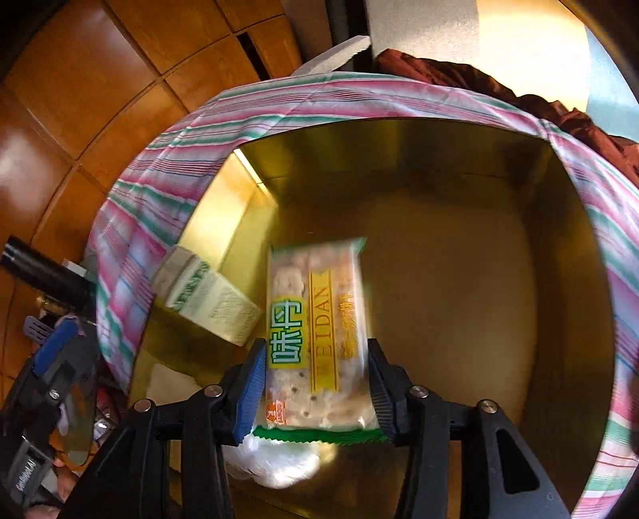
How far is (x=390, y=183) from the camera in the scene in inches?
7.25

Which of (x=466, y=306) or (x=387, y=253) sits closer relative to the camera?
(x=466, y=306)

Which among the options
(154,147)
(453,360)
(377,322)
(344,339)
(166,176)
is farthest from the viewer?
(154,147)

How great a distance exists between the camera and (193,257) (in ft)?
0.37

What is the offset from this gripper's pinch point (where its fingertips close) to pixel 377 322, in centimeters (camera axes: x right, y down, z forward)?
(3.8, -0.9, 1.6)

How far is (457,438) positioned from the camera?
0.198 ft

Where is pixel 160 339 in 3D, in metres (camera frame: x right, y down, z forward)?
(-0.110, 0.044, 0.148)

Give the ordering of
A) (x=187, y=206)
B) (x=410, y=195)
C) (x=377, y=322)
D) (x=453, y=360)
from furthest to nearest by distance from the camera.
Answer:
1. (x=187, y=206)
2. (x=410, y=195)
3. (x=377, y=322)
4. (x=453, y=360)

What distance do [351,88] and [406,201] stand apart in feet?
0.81

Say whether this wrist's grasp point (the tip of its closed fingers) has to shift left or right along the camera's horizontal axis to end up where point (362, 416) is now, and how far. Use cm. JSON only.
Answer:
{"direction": "right", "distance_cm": 1.9}

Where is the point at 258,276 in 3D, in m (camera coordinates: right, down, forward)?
(-0.044, -0.002, 0.188)

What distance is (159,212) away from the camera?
30.2cm

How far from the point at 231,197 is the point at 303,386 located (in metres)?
0.18

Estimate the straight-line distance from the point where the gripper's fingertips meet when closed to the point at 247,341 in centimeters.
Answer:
6.0

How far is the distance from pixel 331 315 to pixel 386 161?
14.9 centimetres

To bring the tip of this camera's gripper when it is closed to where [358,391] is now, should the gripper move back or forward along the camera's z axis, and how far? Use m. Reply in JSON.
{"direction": "back", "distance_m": 0.035}

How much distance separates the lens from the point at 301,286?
4.57 inches

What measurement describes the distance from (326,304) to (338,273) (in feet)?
0.06

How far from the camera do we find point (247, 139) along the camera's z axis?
28.9 centimetres

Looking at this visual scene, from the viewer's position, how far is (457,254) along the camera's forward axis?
0.472 ft

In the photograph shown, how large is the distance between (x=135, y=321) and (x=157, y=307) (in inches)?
4.67

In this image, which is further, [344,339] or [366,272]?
[366,272]

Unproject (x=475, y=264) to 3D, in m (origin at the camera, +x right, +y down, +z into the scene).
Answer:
(0.107, -0.009, 0.137)

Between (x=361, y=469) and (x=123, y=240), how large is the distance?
44.1 centimetres

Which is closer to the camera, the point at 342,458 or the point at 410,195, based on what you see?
the point at 342,458

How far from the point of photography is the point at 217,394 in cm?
7.2

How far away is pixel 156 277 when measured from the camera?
116mm
